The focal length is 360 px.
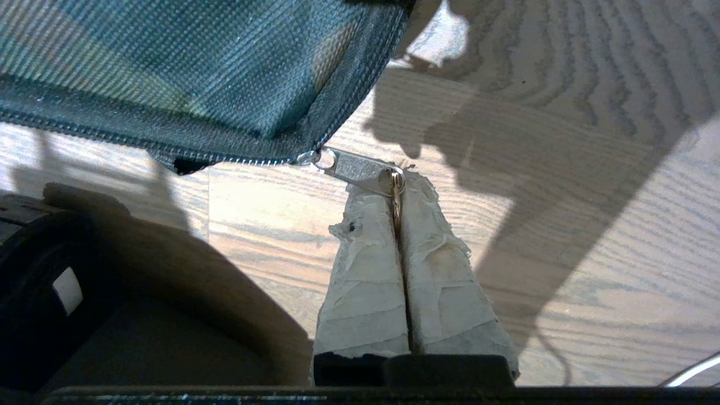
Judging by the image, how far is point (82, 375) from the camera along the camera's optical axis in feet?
0.922

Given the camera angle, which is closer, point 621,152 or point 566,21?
point 566,21

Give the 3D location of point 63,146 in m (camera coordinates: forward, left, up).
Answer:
(0.317, 0.263, 0.052)

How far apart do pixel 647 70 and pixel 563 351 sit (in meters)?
0.326

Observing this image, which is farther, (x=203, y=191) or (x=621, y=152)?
(x=203, y=191)

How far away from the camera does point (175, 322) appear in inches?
15.02

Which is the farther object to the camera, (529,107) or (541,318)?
(541,318)

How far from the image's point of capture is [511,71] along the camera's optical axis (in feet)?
0.808

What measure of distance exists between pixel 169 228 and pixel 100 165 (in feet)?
0.276

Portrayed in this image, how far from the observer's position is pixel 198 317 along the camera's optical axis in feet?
1.509

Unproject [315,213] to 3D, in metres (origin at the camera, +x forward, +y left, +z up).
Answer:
(0.340, 0.043, -0.008)

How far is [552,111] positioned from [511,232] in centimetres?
11.7

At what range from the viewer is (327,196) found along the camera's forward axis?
327 millimetres

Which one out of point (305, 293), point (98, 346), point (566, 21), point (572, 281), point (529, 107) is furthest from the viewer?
point (305, 293)

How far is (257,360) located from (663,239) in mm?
433

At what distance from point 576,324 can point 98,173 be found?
20.06 inches

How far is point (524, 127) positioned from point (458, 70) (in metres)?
0.069

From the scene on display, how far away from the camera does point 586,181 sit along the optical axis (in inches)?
11.51

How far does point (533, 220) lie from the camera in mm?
322

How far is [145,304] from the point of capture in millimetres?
372

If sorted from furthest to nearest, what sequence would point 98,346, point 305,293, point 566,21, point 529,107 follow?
1. point 305,293
2. point 98,346
3. point 529,107
4. point 566,21

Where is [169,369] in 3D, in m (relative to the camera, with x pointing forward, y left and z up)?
(0.336, 0.179, -0.153)

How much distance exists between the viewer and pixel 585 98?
0.830 feet
